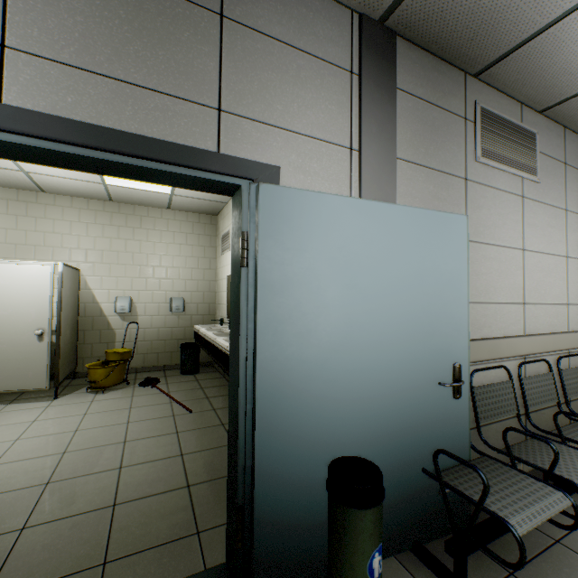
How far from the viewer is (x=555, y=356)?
2826mm

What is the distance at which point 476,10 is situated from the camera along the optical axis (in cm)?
180

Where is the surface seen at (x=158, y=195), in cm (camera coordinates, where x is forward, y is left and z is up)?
(514, 232, 166)

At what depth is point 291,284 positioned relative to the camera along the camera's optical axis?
4.82 ft

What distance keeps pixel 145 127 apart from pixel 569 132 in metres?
4.14

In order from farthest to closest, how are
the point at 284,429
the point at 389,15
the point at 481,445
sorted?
the point at 481,445 > the point at 389,15 > the point at 284,429

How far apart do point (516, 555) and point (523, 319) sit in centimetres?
176

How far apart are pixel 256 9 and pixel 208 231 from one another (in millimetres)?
5044

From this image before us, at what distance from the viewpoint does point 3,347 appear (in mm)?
3896

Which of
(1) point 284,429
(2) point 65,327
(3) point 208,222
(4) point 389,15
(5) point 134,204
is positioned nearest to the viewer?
(1) point 284,429

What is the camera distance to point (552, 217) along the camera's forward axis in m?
2.87

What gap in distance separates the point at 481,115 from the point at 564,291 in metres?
1.98

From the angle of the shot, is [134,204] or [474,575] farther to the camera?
[134,204]

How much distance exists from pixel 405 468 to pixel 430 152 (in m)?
2.12

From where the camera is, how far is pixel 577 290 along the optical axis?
306cm

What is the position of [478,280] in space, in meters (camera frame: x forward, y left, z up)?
(2.32, -1.52, 0.07)

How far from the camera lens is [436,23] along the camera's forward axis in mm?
1892

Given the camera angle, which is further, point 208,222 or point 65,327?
point 208,222

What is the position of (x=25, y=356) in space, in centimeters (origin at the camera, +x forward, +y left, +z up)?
(396, 361, -92)

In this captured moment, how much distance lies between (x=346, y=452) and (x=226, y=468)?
1459 mm

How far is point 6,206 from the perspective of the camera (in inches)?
192

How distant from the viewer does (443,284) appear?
6.03ft

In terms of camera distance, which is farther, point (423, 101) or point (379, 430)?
point (423, 101)
